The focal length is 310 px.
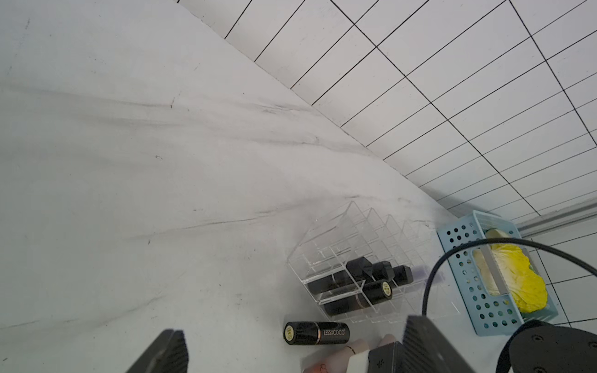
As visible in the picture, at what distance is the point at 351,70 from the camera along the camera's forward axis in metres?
0.497

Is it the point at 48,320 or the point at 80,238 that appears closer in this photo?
the point at 48,320

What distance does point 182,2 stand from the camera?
410 millimetres

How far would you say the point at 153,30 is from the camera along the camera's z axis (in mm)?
342

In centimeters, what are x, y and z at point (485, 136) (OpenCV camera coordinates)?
(35.0, -9.2, 60.8)

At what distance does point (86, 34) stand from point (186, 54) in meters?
0.111

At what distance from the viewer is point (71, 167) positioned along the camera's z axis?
22.8cm

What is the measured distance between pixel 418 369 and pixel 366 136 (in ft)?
1.797

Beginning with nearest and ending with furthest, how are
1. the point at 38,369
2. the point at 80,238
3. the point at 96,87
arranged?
the point at 38,369 → the point at 80,238 → the point at 96,87

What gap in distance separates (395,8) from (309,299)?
376 mm

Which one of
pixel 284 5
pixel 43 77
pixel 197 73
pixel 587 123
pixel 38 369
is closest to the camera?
pixel 38 369

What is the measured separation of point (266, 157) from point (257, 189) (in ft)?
0.169

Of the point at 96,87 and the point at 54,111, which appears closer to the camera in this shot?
the point at 54,111

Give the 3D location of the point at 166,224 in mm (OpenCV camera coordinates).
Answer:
(-115, 30, 266)

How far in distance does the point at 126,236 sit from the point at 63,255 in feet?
0.141

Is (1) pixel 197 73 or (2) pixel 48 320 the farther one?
(1) pixel 197 73

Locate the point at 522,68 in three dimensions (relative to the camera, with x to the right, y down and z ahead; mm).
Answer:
(349, -175, 499)

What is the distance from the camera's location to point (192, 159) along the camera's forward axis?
311 millimetres

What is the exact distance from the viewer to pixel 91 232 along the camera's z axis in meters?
0.222

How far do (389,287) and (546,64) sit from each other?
431 mm

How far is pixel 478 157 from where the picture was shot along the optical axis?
0.652 m

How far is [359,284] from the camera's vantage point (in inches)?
12.90

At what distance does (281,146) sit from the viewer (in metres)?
0.426
